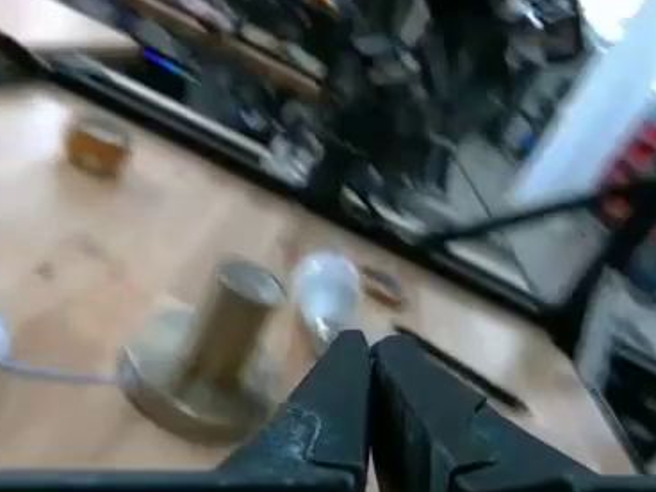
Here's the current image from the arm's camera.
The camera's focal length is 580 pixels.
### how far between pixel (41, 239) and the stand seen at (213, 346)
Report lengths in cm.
17.3 centimeters

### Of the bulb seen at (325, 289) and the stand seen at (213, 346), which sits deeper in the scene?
That's the bulb.

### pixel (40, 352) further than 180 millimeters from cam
Yes.

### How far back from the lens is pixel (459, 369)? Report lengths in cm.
The depth is 53.0 centimeters.

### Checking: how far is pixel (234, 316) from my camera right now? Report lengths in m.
0.310 meters, roughly.

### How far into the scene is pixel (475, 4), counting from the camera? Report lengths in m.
About 0.456 meters from the camera.

